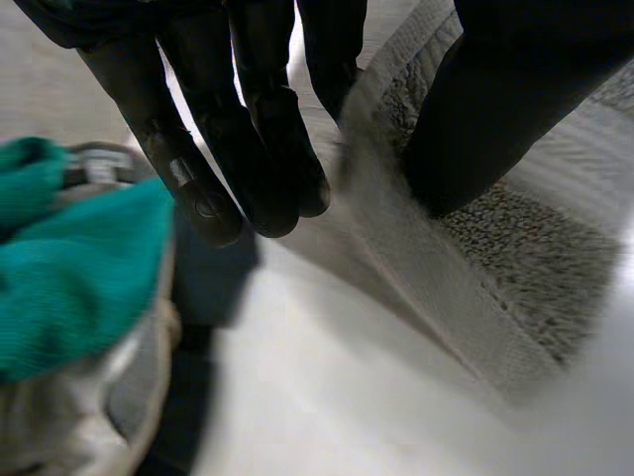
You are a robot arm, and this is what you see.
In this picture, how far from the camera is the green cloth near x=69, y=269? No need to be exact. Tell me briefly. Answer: Looks like 24 cm.
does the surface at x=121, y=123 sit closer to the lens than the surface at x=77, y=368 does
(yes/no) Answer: no
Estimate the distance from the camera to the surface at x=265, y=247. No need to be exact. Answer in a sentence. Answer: I'd say 27 cm.
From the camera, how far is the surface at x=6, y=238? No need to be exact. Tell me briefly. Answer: About 27 cm from the camera.
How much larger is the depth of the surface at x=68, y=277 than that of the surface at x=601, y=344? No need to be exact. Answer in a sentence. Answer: That's about 9 cm.
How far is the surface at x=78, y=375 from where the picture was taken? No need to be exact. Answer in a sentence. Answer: That's 23 cm.
